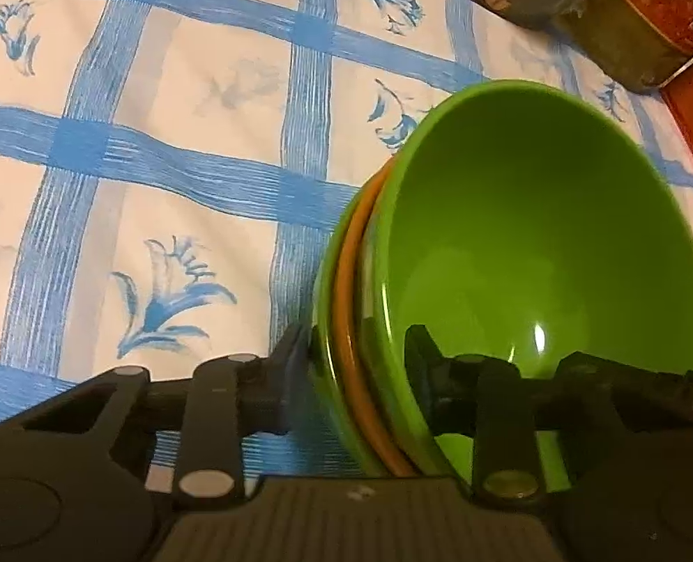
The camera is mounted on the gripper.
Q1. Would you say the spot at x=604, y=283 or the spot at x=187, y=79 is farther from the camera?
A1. the spot at x=187, y=79

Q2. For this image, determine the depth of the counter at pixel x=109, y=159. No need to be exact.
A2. about 214 mm

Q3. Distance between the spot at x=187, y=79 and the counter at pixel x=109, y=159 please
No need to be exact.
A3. about 63 mm

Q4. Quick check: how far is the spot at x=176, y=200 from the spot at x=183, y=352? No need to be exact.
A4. about 68 mm

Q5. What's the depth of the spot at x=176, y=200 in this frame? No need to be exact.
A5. about 222 mm

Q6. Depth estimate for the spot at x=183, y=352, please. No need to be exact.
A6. about 204 mm

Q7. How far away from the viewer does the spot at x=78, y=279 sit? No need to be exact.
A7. about 194 mm

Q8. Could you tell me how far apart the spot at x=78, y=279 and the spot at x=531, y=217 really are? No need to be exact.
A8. about 187 mm

